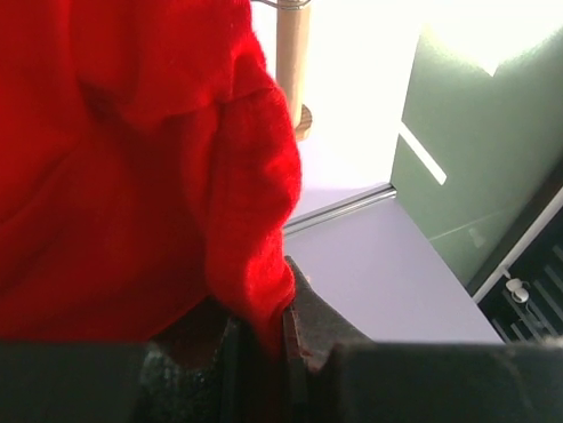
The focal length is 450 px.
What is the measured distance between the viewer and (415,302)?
1.014 m

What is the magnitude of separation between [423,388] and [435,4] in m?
0.960

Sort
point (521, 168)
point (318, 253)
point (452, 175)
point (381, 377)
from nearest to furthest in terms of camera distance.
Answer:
point (381, 377), point (318, 253), point (452, 175), point (521, 168)

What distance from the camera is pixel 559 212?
2.000 meters

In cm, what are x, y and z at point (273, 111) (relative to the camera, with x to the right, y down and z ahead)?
(-0.2, -2.3, 10.2)

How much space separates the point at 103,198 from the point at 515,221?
2223mm

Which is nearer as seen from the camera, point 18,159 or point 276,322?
point 276,322

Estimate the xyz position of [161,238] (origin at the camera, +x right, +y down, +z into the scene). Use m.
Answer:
(-0.038, 0.009, 0.141)

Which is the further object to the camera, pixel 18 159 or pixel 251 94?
pixel 18 159

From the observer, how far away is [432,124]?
1.176m

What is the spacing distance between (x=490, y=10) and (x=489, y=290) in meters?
2.145

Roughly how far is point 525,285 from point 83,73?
9.745 feet

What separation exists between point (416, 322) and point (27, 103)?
0.983 metres

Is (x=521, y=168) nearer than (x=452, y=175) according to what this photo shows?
No

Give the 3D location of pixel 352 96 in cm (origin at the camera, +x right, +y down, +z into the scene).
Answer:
(13.8, -22.5, 87.0)

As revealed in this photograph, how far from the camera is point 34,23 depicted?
4.20 inches

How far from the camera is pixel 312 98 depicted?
0.831 m

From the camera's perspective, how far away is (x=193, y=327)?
0.086 m

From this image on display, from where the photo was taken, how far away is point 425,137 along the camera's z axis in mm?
1212

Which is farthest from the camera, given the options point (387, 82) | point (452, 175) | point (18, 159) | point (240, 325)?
point (452, 175)

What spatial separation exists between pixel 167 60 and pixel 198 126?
1.7 cm

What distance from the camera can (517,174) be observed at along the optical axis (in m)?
1.655

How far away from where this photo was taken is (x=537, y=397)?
3.2 centimetres
